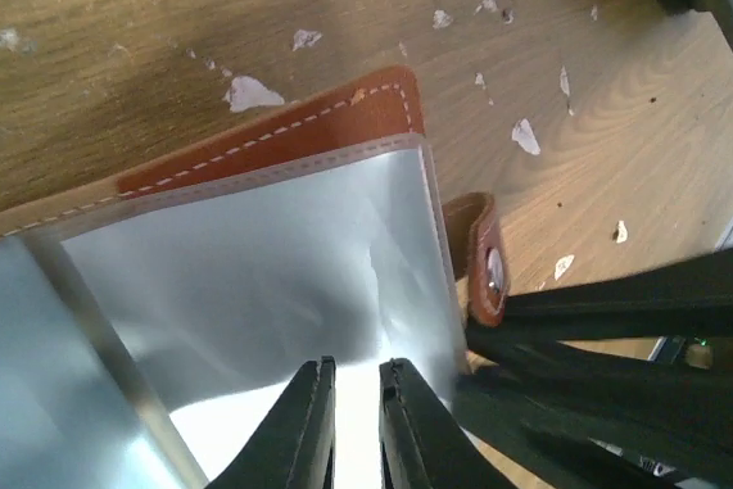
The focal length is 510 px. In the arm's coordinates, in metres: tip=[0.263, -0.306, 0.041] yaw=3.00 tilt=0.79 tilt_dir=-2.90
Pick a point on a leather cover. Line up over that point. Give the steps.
Leather cover: at (379, 105)
Where the gripper would land: (316, 368)
Offset right in the image ≈ 0.010 m
Offset up in the image ≈ 0.053 m
Image right, in the arm's axes = (cos(yaw), sin(yaw)) = (cos(3.00), sin(3.00)) = (-0.990, 0.141)
Image up, in the arm's axes = (-sin(yaw), cos(yaw)) = (-0.141, -0.990)
Move = offset right * image right + offset up * image up = 0.010 * (-0.990, 0.141) + 0.053 * (-0.141, -0.990) = (-0.017, -0.051) m
Target = tip + move = (0.263, -0.306) + (-0.017, -0.051) = (0.246, -0.357) m
Distance to move = sqrt((-0.017)^2 + (-0.051)^2) = 0.054 m
Lined up to begin with (within 0.02 m)? 0.054 >= 0.02, so no
